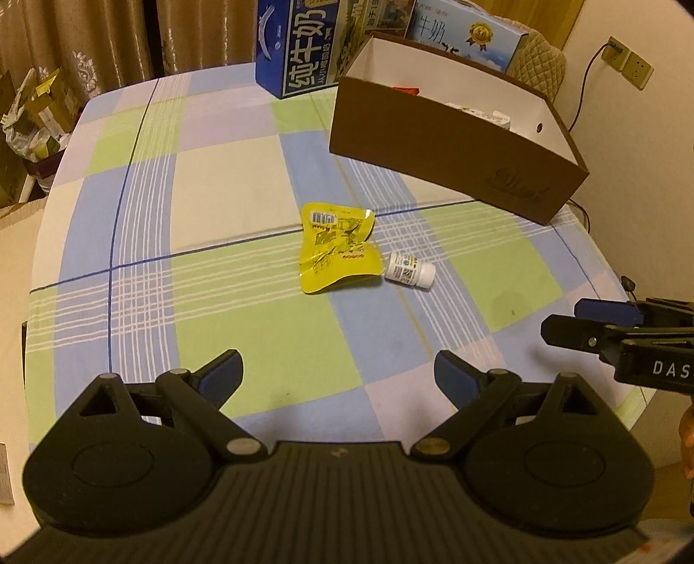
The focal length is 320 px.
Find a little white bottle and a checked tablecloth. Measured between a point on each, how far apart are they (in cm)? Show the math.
Little white bottle: pixel (410, 270), depth ≈ 30.6 cm
Checked tablecloth: pixel (226, 208), depth ≈ 34.3 cm
Gap in the image plane ≈ 20.7 cm
Depth gap = 34.3 − 30.6 = 3.7 cm
Straight-line distance = √(gap in the image plane² + depth gap²) = √(20.7² + 3.7²) = 21.0 cm
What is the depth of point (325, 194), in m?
0.375
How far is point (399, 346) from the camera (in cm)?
28.8
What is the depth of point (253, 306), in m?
0.291
